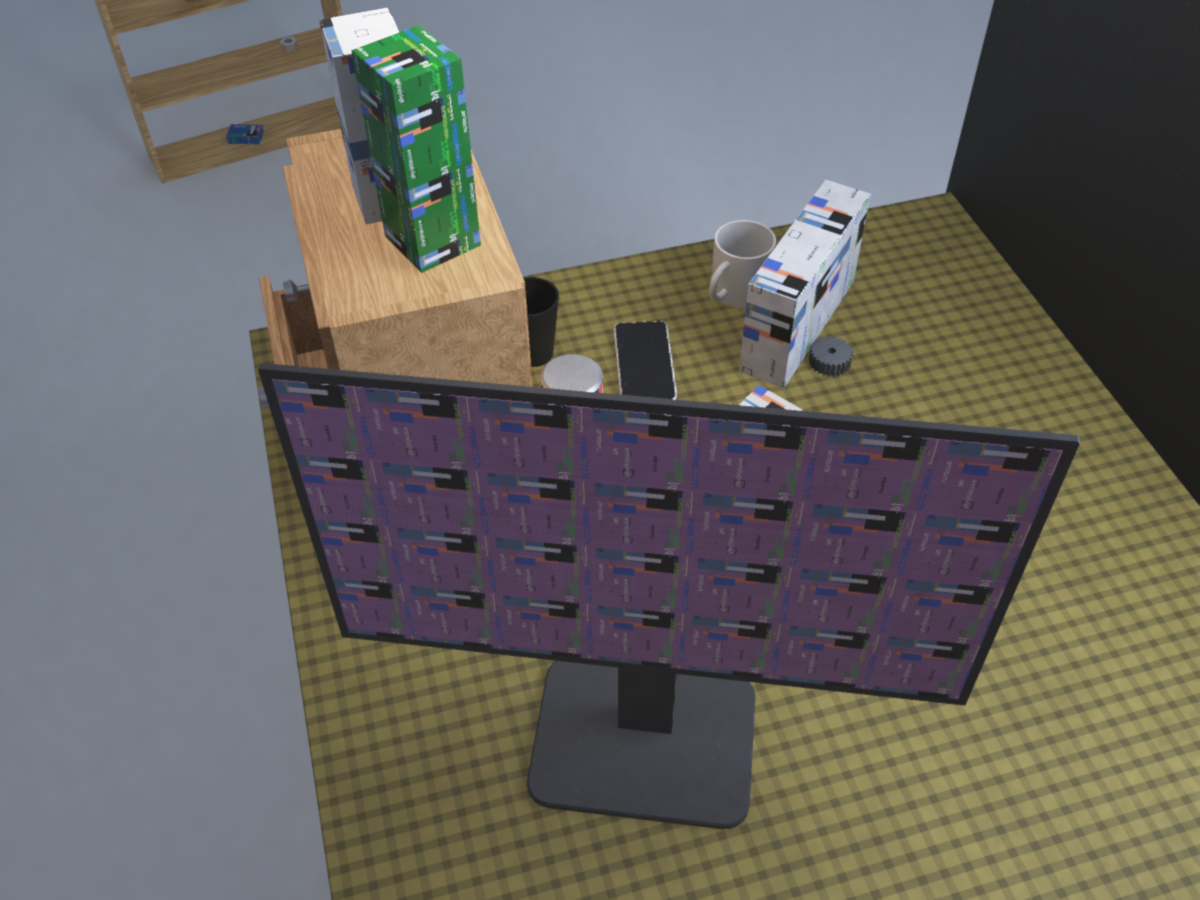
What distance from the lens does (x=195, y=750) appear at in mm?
2148

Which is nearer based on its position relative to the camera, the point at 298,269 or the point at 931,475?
the point at 931,475

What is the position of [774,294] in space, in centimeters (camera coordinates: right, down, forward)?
(21.0, -18.7, 145.4)

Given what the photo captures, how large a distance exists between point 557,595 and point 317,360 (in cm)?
66.8

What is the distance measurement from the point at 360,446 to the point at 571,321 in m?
0.752

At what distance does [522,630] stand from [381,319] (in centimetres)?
33.9

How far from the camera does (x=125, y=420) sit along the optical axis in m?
2.677

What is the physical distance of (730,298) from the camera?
5.423 feet

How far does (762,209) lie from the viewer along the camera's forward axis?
314.9cm

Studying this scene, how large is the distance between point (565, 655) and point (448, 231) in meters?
0.439

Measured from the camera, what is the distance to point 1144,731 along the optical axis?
123.3cm

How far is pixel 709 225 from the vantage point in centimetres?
310.8

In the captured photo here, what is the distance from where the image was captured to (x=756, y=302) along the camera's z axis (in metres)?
1.478

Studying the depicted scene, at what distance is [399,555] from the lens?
1031 mm

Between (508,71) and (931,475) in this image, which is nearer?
(931,475)

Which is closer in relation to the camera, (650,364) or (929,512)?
(929,512)

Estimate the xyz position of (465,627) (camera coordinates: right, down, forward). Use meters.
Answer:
(-0.123, 0.162, 1.105)
